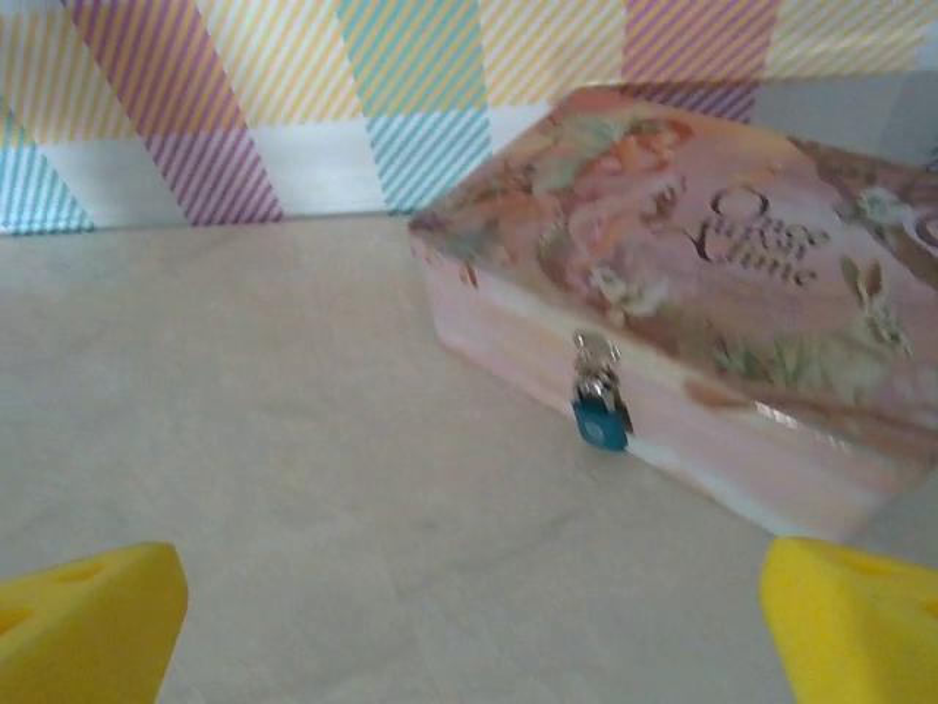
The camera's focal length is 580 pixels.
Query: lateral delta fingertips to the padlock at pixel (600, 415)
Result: 6.3 centimetres to the right
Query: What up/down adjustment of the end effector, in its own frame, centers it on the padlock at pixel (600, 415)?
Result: 7.5 centimetres down
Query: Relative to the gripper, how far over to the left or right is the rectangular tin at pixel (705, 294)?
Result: 10.3 centimetres to the right
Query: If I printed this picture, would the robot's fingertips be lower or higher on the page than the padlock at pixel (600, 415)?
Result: lower
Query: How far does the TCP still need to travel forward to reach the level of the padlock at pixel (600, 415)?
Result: 16.6 centimetres
